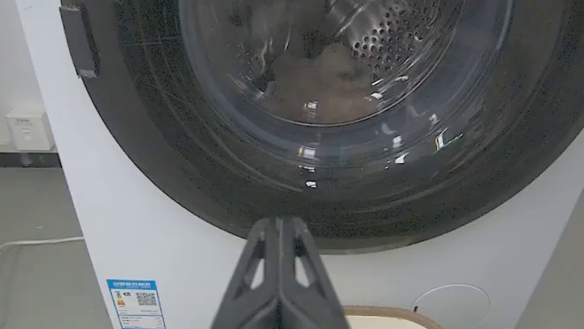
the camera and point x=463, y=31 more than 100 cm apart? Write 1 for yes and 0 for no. 0
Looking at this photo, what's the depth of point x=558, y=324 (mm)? About 711 mm.
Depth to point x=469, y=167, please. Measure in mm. 446 mm.
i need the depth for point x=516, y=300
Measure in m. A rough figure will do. The depth is 0.60 m.
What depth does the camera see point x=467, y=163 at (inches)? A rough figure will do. About 18 in from the camera.
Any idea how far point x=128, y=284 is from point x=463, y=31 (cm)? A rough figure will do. About 52 cm, straight-line.
